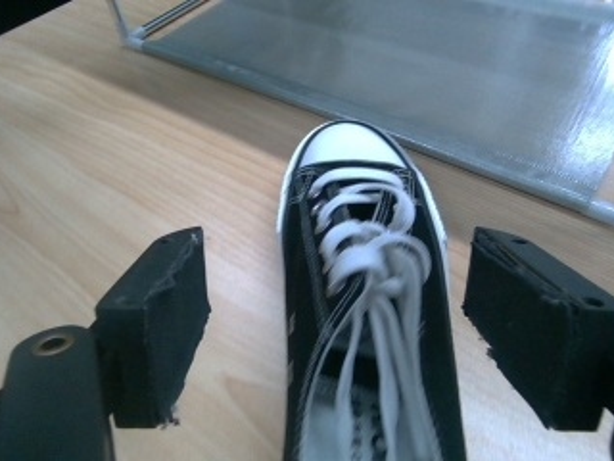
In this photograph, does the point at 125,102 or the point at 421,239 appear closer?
the point at 421,239

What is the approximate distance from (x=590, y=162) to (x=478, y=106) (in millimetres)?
89

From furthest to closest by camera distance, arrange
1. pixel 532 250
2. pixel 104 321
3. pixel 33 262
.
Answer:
pixel 33 262
pixel 532 250
pixel 104 321

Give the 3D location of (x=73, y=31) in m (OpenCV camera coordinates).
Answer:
(-0.271, -0.231, 0.476)

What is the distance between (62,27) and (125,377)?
1.832 ft

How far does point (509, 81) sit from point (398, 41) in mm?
111

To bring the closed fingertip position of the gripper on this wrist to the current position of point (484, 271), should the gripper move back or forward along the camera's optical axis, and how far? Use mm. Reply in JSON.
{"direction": "back", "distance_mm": 21}

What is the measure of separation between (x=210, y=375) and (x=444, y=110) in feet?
0.847

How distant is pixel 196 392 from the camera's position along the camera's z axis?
21.1cm

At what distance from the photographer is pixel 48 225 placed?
0.290 metres

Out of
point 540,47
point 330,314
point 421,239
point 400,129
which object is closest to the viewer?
point 330,314

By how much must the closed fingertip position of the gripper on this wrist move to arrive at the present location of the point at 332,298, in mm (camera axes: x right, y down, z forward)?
(3, 19, 44)

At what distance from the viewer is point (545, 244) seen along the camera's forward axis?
0.813 ft

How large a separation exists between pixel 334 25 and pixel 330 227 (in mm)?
320

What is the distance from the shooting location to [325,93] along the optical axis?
356 millimetres

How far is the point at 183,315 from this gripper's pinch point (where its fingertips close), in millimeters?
45

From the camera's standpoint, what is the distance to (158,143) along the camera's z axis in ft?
1.106

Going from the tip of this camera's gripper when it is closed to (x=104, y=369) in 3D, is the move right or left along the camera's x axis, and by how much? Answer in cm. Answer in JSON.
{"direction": "left", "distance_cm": 4.0}

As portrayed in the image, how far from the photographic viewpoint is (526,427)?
0.190 metres

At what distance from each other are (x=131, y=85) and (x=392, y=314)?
357 mm

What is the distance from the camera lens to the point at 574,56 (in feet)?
1.173

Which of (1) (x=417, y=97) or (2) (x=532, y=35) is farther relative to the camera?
(2) (x=532, y=35)

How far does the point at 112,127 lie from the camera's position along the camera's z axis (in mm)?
356

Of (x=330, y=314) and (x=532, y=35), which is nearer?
(x=330, y=314)

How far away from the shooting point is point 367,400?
0.147 metres

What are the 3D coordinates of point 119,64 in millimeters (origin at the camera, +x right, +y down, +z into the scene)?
(-192, -170, 422)

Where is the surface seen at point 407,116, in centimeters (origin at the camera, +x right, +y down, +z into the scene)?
(7.9, -8.9, 32.7)
